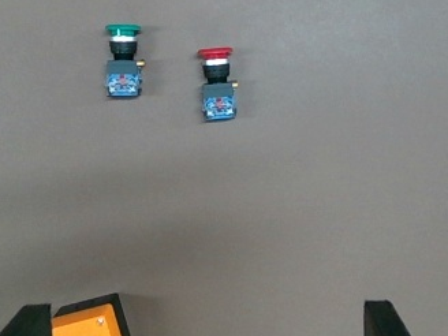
Give the along-axis distance from the fingertip plane to the red button @ (216, 84). about 41.4 centimeters
